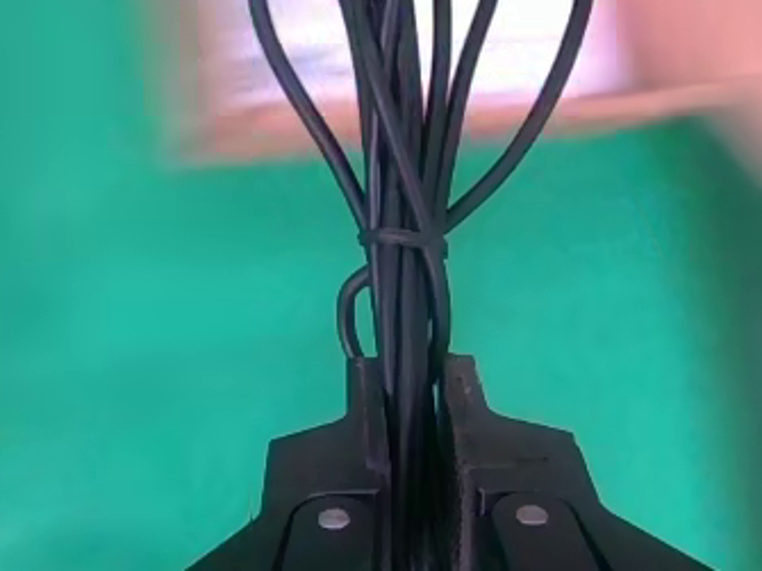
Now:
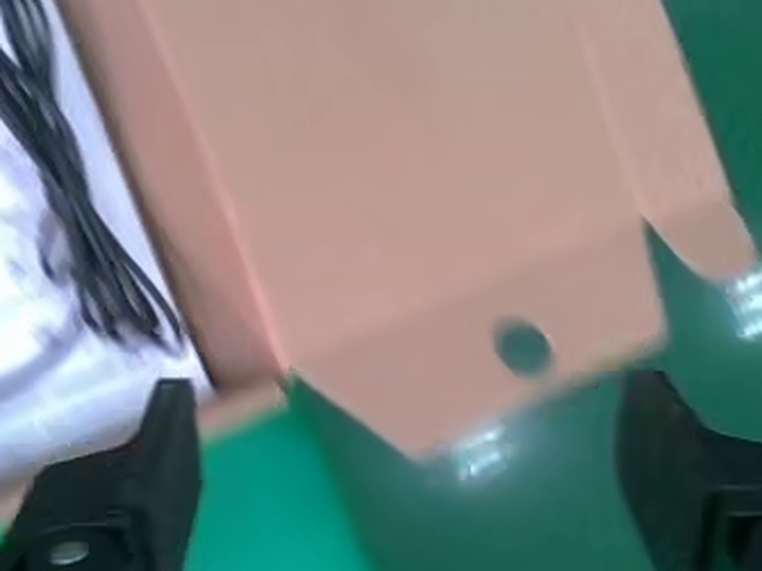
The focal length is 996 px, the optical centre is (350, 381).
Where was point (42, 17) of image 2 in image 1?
out of view
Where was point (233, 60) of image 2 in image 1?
out of view
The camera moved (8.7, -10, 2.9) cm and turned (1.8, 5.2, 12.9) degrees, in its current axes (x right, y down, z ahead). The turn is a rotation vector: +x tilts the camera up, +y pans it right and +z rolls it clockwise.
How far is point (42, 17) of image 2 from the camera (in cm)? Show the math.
Match in image 1: out of view, so can't triangulate
Depth: about 35.3 cm
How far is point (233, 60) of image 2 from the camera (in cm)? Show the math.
Match in image 1: out of view, so can't triangulate
Depth: about 33.3 cm
